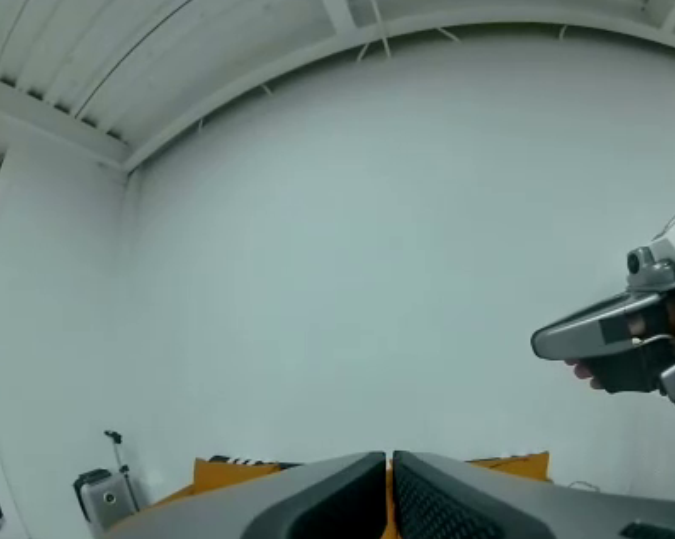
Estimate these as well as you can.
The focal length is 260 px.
Question: From this vantage point, how far off is pixel (x=407, y=340), in mm?
Answer: 996

Question: Which is closer: pixel (x=266, y=330), pixel (x=160, y=213)?
Answer: pixel (x=266, y=330)

Question: I need to know: is pixel (x=344, y=109) over 1000 millimeters from the camera?
Answer: yes

Question: Distance between pixel (x=344, y=109) and pixel (x=407, y=340) please
Use mm.
Answer: 1343

Question: Let me know the depth of pixel (x=385, y=281). Use mm.
Answer: 1104

Question: Tell me the distance between the camera and pixel (x=585, y=398). Use mm.
Answer: 641

Question: Estimate the distance from the camera to pixel (x=578, y=179). Use mm.
Answer: 883

